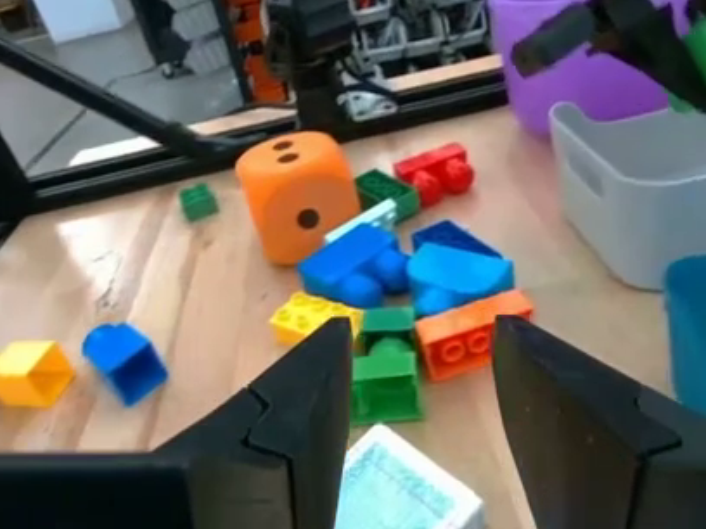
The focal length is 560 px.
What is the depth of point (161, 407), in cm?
34.5
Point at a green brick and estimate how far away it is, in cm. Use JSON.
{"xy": [196, 197], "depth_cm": 54.3}
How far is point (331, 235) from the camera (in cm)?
40.9
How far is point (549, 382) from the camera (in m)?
0.078
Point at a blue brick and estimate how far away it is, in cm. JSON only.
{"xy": [118, 350], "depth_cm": 35.0}
